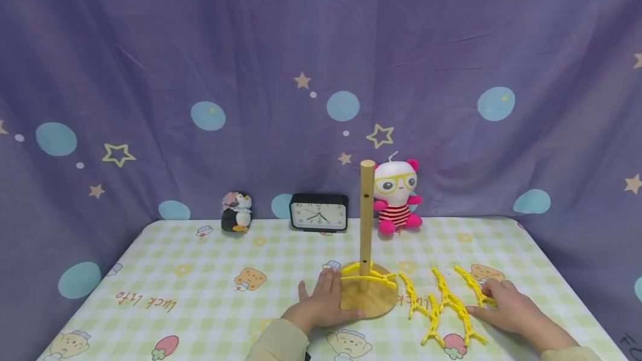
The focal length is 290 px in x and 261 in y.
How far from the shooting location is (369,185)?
0.40m

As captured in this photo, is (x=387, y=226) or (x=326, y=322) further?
(x=387, y=226)

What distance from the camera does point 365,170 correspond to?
38.5 cm

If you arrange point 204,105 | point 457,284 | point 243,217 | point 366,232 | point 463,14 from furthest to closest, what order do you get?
1. point 243,217
2. point 204,105
3. point 457,284
4. point 463,14
5. point 366,232

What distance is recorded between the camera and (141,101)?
0.63 metres

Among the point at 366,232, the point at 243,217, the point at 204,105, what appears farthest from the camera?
the point at 243,217

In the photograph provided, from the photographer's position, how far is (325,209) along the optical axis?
711 mm

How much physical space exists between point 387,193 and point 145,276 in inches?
23.18

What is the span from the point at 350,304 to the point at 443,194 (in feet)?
1.31

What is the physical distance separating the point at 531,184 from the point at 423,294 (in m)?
0.39

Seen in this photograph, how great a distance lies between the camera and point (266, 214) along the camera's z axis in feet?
2.60

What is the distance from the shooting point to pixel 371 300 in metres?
0.55

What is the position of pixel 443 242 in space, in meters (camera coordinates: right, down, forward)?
(0.297, 0.166, 0.681)

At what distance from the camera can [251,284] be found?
608mm

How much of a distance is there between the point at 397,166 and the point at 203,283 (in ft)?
1.72

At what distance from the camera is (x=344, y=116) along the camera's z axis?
0.65 m

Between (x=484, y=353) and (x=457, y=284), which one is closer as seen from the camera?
(x=484, y=353)

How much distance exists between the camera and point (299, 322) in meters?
0.43

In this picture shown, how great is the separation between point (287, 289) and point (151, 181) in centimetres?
47.4

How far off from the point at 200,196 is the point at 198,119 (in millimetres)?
235

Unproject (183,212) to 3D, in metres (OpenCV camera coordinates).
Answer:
(-0.379, 0.097, 0.796)

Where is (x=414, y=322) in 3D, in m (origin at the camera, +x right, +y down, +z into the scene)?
(0.173, 0.292, 0.514)
